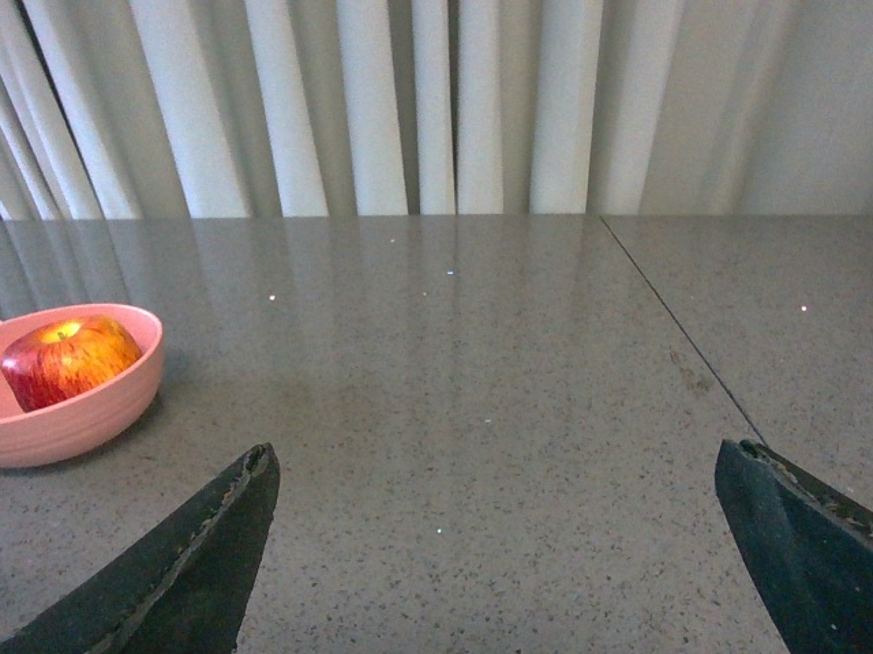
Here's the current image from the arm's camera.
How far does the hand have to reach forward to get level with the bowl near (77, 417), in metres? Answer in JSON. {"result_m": 0.15}
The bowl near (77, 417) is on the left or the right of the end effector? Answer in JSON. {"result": "left"}
